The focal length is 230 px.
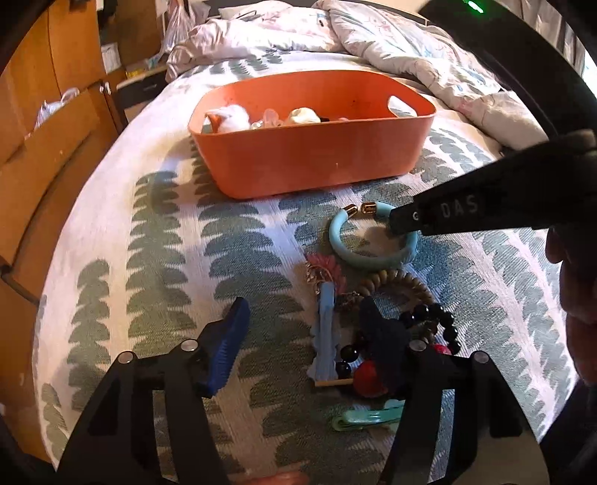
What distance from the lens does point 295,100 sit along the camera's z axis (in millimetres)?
234

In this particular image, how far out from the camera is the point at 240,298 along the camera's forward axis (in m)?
0.12

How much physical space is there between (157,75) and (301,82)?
1.35 meters

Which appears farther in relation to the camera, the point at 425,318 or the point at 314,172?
the point at 314,172

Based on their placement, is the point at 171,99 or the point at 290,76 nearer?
the point at 290,76

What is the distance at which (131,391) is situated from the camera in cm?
4.8

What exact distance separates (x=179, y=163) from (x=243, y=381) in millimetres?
210

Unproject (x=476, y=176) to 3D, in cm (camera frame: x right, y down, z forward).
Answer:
(4.8, -1.8, 4.7)

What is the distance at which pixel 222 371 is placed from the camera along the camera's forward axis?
0.08m

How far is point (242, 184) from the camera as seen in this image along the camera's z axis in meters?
0.16

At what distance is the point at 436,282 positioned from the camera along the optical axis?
0.436ft

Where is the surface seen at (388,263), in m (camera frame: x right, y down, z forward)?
(0.057, 0.013, 0.140)

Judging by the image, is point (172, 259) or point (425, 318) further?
point (172, 259)

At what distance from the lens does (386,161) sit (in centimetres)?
16.5

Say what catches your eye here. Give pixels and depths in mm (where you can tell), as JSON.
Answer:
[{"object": "teal clip", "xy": [366, 416], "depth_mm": 81}, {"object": "bangle", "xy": [355, 257]}, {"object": "wooden bead bracelet", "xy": [396, 280]}, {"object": "blue clip", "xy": [327, 336], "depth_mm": 111}, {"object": "basket", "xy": [317, 164], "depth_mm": 155}, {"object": "crumpled duvet", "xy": [392, 45]}]

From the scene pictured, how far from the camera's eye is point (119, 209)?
16.4 centimetres

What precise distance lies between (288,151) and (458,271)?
0.468 feet

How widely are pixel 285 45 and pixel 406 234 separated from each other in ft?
2.92
